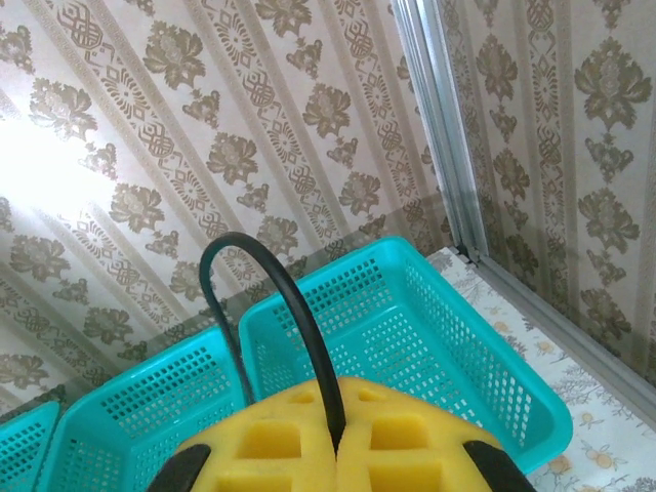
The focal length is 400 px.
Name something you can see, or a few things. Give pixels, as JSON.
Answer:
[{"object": "black cable", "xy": [277, 278]}]

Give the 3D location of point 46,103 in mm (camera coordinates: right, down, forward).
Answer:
(-316, -158, 439)

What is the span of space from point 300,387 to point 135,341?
0.617 metres

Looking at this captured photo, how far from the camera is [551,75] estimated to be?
14.26 inches

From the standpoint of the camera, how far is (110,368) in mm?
622

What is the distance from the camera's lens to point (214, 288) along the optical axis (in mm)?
610

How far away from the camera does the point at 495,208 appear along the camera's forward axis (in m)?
0.587

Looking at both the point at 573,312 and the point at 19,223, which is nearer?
the point at 19,223

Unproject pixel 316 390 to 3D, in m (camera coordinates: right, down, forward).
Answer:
(-0.003, 0.031, 0.085)

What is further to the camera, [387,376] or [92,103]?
[387,376]

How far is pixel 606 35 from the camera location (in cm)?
29.5

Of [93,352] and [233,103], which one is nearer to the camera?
[233,103]

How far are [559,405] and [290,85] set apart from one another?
0.448 m

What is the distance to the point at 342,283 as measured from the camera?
59.0 centimetres

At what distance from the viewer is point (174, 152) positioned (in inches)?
19.80

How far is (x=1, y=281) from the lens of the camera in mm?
514

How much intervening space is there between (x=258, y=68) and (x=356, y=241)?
0.964ft

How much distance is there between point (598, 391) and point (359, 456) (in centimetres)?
46.8
